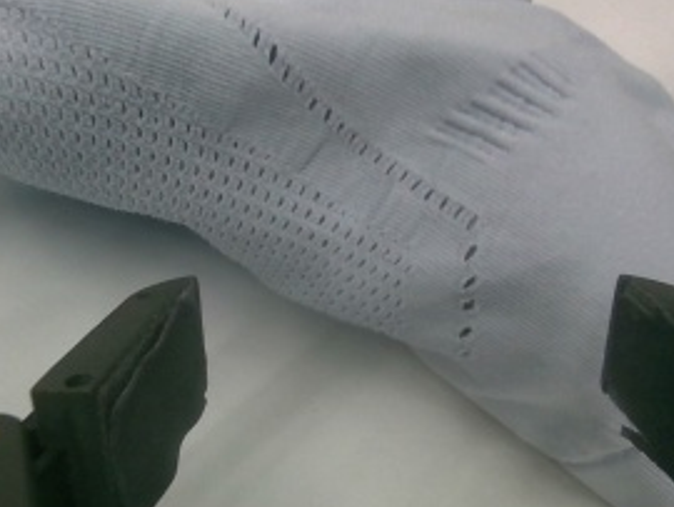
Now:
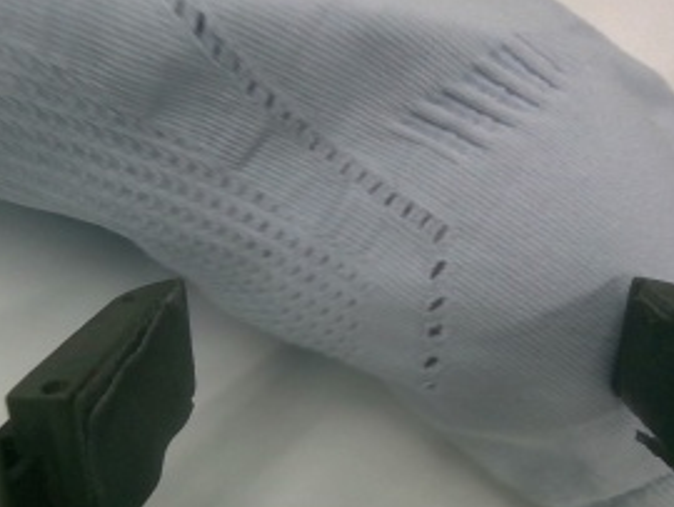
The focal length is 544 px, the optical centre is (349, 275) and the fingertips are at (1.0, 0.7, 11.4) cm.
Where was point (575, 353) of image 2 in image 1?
[588, 322]
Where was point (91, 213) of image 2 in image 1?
[173, 213]
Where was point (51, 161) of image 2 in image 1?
[144, 170]
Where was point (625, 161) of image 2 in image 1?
[627, 158]
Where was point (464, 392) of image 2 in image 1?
[494, 358]
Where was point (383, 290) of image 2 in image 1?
[424, 272]
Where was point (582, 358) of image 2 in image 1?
[594, 326]
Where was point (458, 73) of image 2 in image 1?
[484, 87]
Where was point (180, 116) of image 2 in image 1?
[254, 129]
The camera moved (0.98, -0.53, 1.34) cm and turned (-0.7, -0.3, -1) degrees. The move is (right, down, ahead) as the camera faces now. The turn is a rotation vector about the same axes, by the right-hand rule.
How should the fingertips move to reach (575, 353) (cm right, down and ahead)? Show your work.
Same point in image 1: (588, 322)
Lens distortion: small
Corrected for the turn = (588, 322) rotated by (0.7, 0.3, 1) degrees = (590, 320)
Disparity in y = 320 − 353 = -33 px
Pixels from centre = 320 − 275 = 45 px
Depth = (focal length × move down − pixels from centre × move ahead) / disparity = (544 × (-0.53) − 45 × 1.34) / (-33) = (-288.32 − 60.3) / (-33) = -348.62 / (-33) = 10.6 cm
Right of the camera = (x − centre x) × depth / focal length = (575 − 349) × 10.6 / 544 = 4.4 cm
Down from the camera = (y − centre y) × depth / focal length = (353 − 275) × 10.6 / 544 = 1.5 cm
Offset = (right, down, depth) − fingertips = (4.4, 1.5, 10.6) − (1.0, 0.7, 11.4) = (3.4, 0.8, -0.8) cm
If I closed now, would that point be between the fingertips? maybe
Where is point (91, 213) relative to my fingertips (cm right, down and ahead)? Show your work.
Same point in image 1: (173, 213)
Lens distortion: small
Corrected for the turn = (173, 213) rotated by (0.7, 0.3, 1) degrees = (177, 203)
Disparity in x = 177 − 91 = 86 px
Pixels from centre = 177 − 349 = -172 px
Depth = (focal length × move right − pixels from centre × move ahead) / disparity = (544 × 0.98 − (-172) × 1.34) / 86 = (533.12 − (-230.48)) / 86 = 763.6 / 86 = 8.9 cm
Right of the camera = (x − centre x) × depth / focal length = (91 − 349) × 8.9 / 544 = -4.2 cm
Down from the camera = (y − centre y) × depth / focal length = (213 − 275) × 8.9 / 544 = -1.0 cm
Offset = (right, down, depth) − fingertips = (-4.2, -1.0, 8.9) − (1.0, 0.7, 11.4) = (-5.2, -1.7, -2.5) cm
If I closed now, would that point be between the fingertips? no
